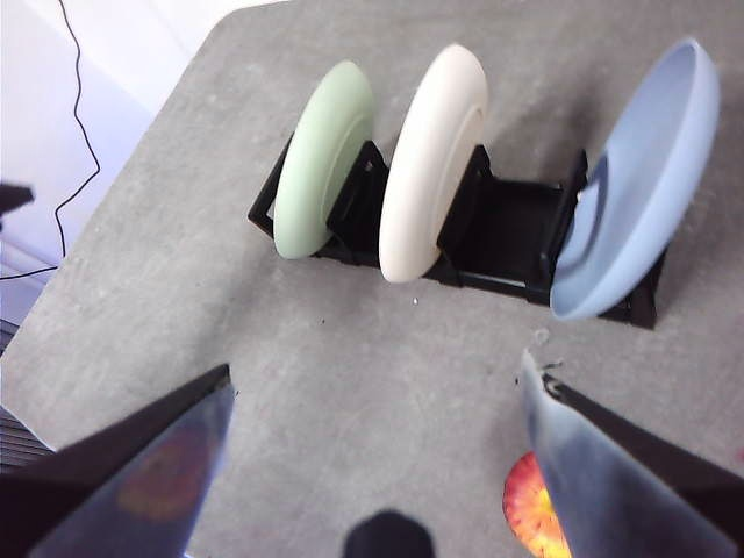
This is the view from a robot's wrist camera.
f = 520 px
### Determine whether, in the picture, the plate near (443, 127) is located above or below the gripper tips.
above

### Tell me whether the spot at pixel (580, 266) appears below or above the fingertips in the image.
above

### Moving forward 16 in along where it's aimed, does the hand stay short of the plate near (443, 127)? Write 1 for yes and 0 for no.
0

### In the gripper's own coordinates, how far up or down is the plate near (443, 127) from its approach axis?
1.5 in up

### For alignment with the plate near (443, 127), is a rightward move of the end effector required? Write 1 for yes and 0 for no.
1

